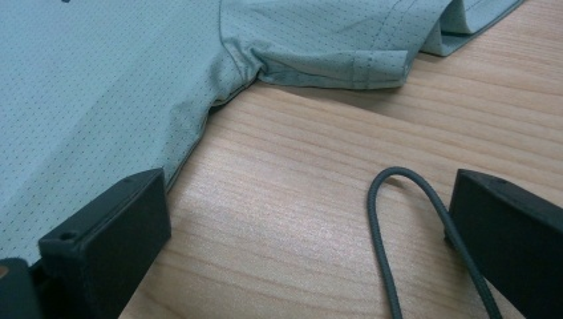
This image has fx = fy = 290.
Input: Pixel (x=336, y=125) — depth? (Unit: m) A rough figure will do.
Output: 0.12 meters
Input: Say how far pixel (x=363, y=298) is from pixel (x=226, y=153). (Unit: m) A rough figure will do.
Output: 0.07 meters
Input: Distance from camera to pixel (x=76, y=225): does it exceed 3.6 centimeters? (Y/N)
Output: Y
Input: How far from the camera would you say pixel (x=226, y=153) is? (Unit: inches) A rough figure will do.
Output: 4 inches
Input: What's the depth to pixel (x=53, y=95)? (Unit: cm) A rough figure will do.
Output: 12 centimeters
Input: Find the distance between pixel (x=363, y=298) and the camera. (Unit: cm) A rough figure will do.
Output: 9 centimeters
